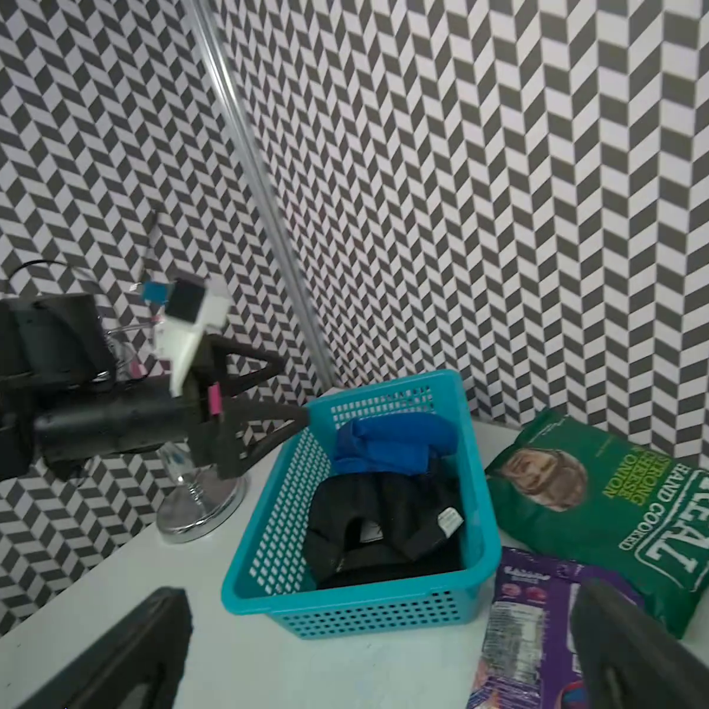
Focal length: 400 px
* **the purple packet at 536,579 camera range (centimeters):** 38.0
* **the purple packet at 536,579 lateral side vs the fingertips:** right
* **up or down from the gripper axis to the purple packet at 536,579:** down
